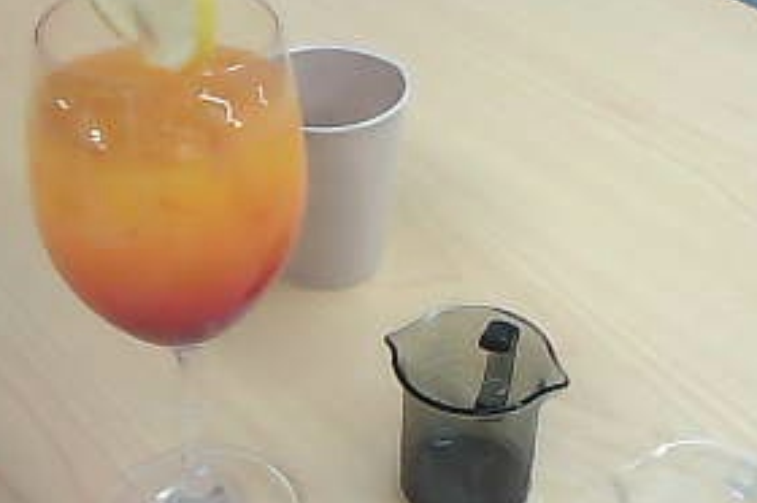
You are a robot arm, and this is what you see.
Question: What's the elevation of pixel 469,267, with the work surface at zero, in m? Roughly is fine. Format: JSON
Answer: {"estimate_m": 0.00}

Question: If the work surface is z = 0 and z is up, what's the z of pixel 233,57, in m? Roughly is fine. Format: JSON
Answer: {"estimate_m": 0.19}

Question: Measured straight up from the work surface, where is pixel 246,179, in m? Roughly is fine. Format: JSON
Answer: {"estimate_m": 0.17}

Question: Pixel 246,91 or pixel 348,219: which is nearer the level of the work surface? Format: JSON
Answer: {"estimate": "pixel 348,219"}

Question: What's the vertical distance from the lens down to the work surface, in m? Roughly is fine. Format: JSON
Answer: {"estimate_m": 0.36}

